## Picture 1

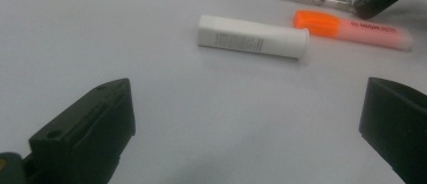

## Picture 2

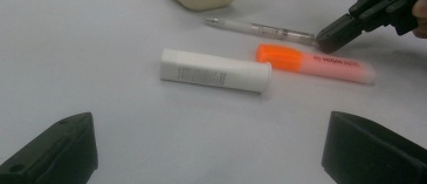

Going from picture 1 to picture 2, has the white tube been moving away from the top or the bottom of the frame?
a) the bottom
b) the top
b) the top
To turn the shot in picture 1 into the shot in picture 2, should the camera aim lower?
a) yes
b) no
b) no
